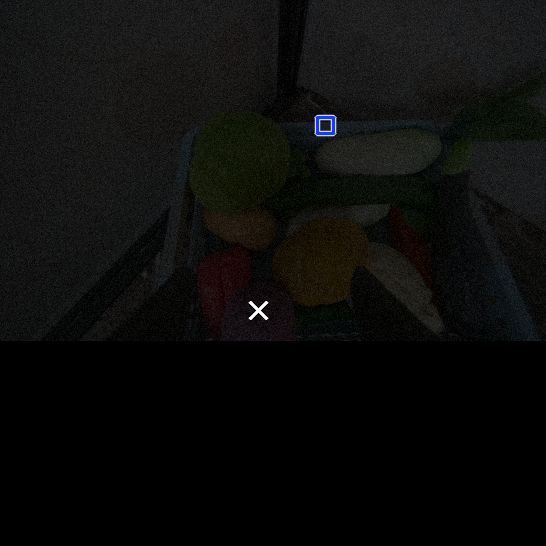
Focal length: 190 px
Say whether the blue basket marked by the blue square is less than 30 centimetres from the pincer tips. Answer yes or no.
yes
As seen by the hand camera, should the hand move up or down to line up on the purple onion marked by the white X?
down
